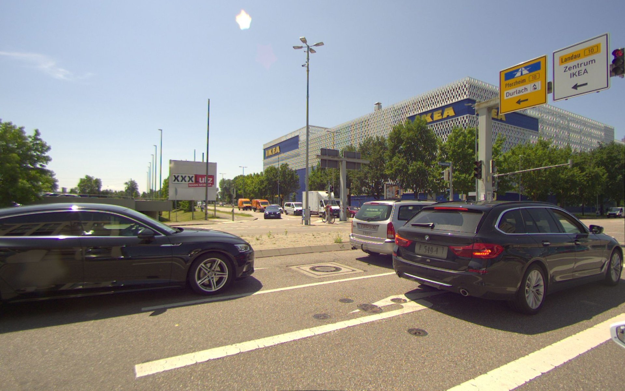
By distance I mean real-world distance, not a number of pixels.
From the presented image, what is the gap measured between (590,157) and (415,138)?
4203 cm

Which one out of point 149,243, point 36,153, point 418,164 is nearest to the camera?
point 149,243

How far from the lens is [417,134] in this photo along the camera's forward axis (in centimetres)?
6529

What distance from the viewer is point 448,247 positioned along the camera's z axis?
421cm

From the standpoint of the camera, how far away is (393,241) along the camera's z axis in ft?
16.5

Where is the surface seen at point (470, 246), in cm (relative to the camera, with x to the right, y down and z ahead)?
(191, 58, 395)

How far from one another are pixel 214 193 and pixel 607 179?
81.8m

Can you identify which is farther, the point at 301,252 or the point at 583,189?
the point at 583,189

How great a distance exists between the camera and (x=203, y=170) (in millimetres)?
36497

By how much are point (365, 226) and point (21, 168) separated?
2840cm

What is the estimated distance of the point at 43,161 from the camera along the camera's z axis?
25.6 metres

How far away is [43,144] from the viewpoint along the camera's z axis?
25479mm

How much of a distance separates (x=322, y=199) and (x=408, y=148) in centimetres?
3347

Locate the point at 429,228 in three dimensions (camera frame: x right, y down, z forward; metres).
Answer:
(1.59, 0.41, 4.43)

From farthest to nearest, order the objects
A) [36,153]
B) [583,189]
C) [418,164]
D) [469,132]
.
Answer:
[583,189] → [418,164] → [469,132] → [36,153]

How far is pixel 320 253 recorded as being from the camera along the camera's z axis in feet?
28.2

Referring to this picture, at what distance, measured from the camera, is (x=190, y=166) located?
1413 inches

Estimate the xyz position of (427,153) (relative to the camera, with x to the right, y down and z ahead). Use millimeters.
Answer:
(22743, -8563, 64819)

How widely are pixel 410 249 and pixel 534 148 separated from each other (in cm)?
6629

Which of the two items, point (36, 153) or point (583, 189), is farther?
point (583, 189)

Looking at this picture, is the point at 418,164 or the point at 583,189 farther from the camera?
the point at 583,189

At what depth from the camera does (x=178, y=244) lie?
477cm

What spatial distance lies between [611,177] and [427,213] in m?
90.4
